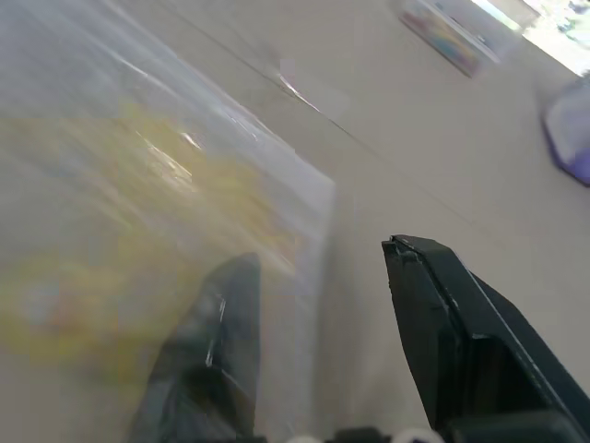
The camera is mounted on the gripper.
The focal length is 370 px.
- deeper object, pixel (500, 41) vs pixel (486, 301): Pixel (500, 41).
- real distance pixel (500, 41) to pixel (585, 167): 0.136 metres.
- pixel (327, 89) ↔ pixel (426, 218) distance: 0.086 metres.
- Distance (pixel (230, 124), pixel (421, 393)): 0.115 metres.
- viewer distance to pixel (327, 89): 0.196 metres.
